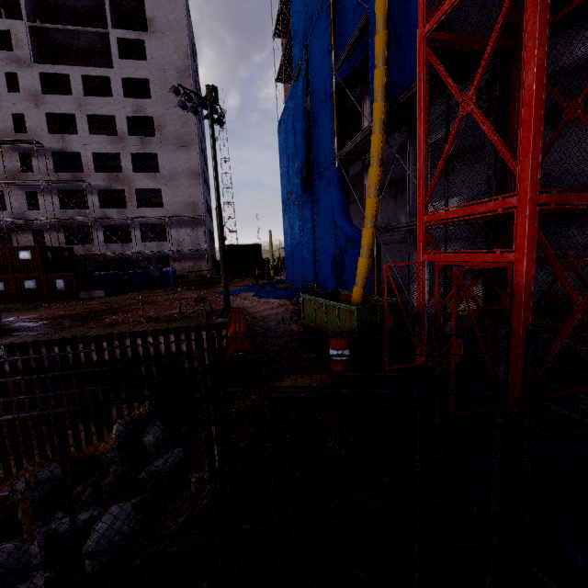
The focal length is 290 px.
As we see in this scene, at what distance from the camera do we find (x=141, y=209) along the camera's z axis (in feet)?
114

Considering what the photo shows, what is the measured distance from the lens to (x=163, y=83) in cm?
3369

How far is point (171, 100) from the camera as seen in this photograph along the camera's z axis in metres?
34.1

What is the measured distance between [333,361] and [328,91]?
14.2 metres

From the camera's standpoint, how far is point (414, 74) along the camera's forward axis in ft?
27.9

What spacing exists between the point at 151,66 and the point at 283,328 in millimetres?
37331

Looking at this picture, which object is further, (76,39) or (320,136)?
(76,39)

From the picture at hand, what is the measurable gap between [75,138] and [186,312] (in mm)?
30221

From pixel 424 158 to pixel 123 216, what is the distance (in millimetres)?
36531

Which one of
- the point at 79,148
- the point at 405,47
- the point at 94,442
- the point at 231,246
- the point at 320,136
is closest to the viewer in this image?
the point at 405,47

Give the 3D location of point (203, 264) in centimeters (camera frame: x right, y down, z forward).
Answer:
(-1140, -376, 3703)

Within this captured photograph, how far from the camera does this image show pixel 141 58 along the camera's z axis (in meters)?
36.5

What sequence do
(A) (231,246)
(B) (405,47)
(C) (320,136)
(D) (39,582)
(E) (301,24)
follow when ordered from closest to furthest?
(D) (39,582) < (B) (405,47) < (C) (320,136) < (E) (301,24) < (A) (231,246)

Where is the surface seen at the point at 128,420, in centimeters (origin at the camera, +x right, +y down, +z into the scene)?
(-813, 619, 1441)

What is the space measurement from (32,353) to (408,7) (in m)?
19.2

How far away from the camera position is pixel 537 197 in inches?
178

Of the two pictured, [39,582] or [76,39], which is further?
[76,39]

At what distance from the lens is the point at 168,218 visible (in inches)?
1391

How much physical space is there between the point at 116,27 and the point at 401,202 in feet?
129

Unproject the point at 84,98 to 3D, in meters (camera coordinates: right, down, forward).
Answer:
(-22.97, -21.46, 32.31)

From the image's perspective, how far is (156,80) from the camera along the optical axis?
110 ft

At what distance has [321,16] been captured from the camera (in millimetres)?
15336
